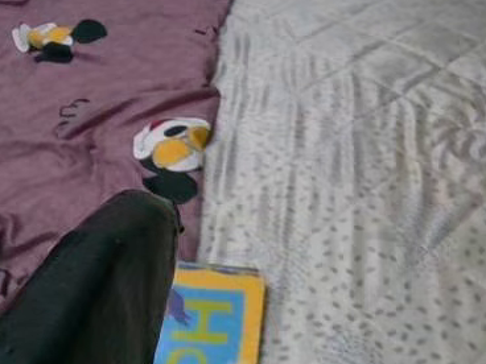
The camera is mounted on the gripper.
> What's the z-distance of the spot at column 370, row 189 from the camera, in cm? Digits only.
56.8
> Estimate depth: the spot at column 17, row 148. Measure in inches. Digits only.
24.7
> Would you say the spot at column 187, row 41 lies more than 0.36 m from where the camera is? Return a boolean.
True
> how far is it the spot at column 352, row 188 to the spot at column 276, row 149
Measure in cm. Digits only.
10.5
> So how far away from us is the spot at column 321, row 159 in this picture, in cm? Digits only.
60.7
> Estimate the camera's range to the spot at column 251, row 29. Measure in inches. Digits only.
32.5
